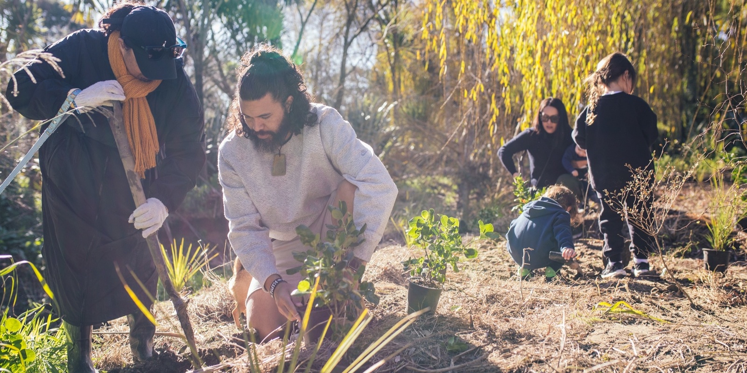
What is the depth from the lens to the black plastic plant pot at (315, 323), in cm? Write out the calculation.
Edge pixels: (314, 307), (314, 344)
True size across the view ≈ 15.2 cm
Apparent size = 344 - 307 = 37 px
Focal length ≈ 520 px
Distance from the camera = focal length · true size / apparent size = 520 · 15.2 / 37 = 213.6 cm
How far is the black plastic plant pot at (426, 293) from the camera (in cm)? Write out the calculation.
Edge pixels: (412, 277), (412, 313)
True size across the view ≈ 17.0 cm
Apparent size = 313 - 277 = 36 px
Distance from the camera = focal length · true size / apparent size = 520 · 17.0 / 36 = 245.6 cm
